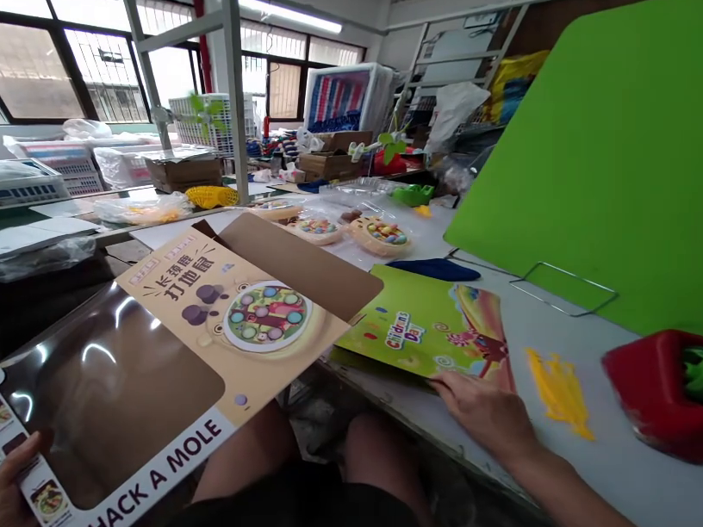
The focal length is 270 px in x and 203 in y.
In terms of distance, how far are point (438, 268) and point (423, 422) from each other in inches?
18.09

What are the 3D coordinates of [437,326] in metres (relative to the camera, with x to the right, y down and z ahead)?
(0.155, 0.164, 0.589)

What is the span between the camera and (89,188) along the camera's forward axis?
103.32 inches

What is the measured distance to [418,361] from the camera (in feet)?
1.601

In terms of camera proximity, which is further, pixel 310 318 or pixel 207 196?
pixel 207 196

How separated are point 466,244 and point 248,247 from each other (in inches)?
27.55

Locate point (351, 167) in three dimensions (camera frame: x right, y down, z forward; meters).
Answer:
(-0.016, -0.727, 1.647)

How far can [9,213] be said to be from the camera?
32.68 inches

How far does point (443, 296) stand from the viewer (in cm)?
68.9

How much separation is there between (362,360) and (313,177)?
4.663 feet

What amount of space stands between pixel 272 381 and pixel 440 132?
254.7cm

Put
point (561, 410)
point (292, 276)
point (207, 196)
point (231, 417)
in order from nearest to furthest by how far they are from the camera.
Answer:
point (231, 417) < point (292, 276) < point (561, 410) < point (207, 196)

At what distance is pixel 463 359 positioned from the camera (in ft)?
1.715

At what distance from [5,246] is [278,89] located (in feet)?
19.086

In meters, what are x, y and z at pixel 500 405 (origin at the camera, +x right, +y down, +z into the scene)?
(0.157, 0.211, 0.354)

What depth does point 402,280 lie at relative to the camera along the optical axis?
2.330 feet

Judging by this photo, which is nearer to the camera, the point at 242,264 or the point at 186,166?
the point at 242,264

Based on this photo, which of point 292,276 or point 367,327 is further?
point 367,327

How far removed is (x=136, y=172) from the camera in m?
1.666

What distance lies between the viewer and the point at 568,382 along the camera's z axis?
533mm

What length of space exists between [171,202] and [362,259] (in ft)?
2.392

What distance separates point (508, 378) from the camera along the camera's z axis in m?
0.507

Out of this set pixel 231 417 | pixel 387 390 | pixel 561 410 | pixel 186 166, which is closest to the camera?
pixel 231 417
